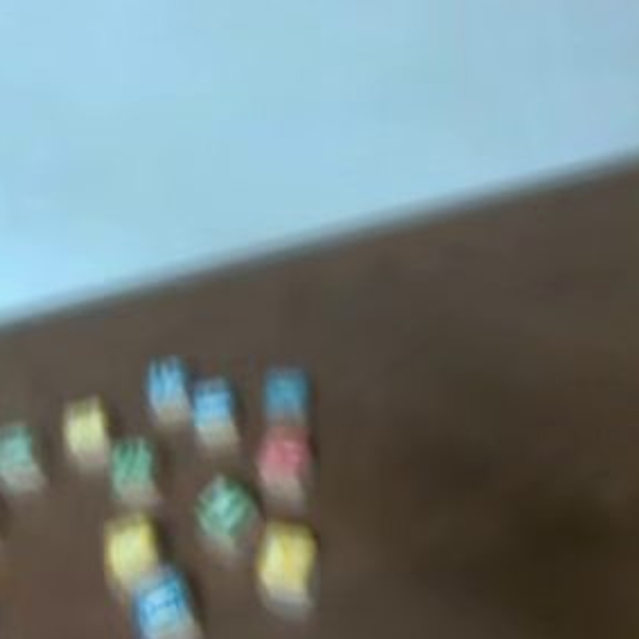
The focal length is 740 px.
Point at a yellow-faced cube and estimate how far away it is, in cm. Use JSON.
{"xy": [287, 545], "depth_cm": 46.4}
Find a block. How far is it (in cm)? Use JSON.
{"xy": [86, 421], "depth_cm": 57.7}
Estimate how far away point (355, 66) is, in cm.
64.4
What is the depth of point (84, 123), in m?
0.633
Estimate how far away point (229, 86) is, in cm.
63.6
